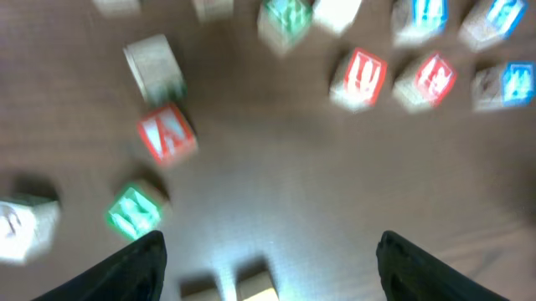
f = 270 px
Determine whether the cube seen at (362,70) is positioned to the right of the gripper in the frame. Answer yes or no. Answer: Yes
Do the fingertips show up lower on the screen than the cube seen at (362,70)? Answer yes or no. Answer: Yes
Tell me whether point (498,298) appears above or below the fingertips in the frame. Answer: Below
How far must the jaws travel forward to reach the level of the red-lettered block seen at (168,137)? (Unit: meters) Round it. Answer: Roughly 0.10 m
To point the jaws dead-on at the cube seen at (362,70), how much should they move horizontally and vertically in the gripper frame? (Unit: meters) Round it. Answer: Right by 0.07 m, then up by 0.04 m
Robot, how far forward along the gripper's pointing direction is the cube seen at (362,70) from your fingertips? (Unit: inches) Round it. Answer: Roughly 6 in
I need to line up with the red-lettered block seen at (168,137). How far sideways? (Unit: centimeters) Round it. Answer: Left by 7 cm
